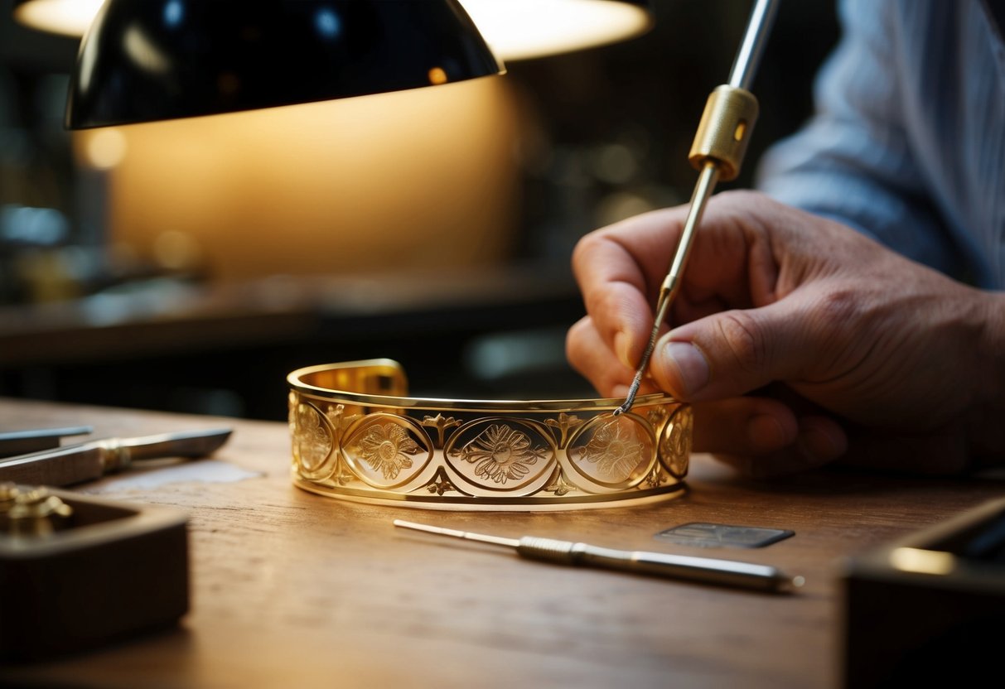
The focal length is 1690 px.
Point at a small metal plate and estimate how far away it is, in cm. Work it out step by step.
Location: (722, 536)
Endpoints: (656, 534), (794, 534)
Size in pixels = 794 - 656 = 138 px
Real size ≈ 2.3 cm
Distance = focal length × real size / size in pixels = 1690 × 2.3 / 138 = 28.2 cm
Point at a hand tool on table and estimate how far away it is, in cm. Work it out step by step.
Location: (632, 561)
Endpoints: (394, 522), (801, 585)
Size in pixels = √((801 - 394)² + (585 - 522)²) = 412 px
Real size ≈ 6.3 cm
Distance = focal length × real size / size in pixels = 1690 × 6.3 / 412 = 25.8 cm
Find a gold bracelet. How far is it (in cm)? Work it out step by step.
Location: (477, 446)
Endpoints: (291, 431), (685, 461)
Size in pixels = √((685 - 291)² + (461 - 431)²) = 395 px
Real size ≈ 7.1 cm
Distance = focal length × real size / size in pixels = 1690 × 7.1 / 395 = 30.4 cm
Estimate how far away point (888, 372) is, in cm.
33.2
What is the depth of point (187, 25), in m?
0.283
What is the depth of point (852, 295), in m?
0.325
